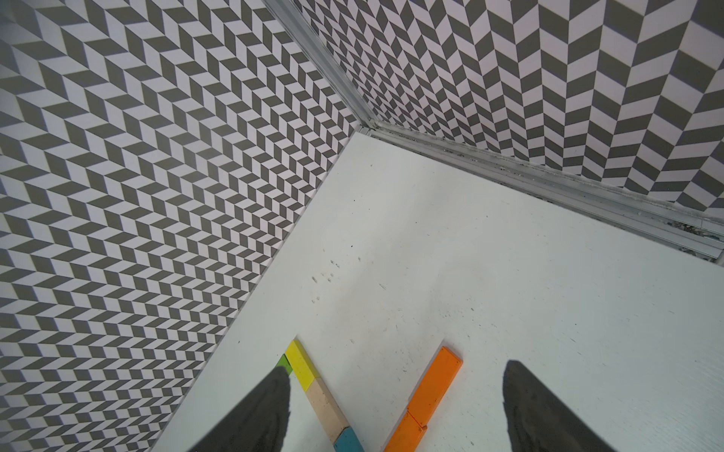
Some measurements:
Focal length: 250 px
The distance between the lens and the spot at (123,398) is fifty-five centimetres.
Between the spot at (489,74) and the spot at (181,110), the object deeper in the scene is the spot at (181,110).
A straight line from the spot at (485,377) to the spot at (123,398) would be seventy-four centimetres long.
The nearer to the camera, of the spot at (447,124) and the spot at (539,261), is the spot at (539,261).
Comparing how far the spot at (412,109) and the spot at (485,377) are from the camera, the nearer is the spot at (485,377).
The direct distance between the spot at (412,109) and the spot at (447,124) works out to seven centimetres.
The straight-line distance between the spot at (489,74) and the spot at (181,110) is forty-nine centimetres.
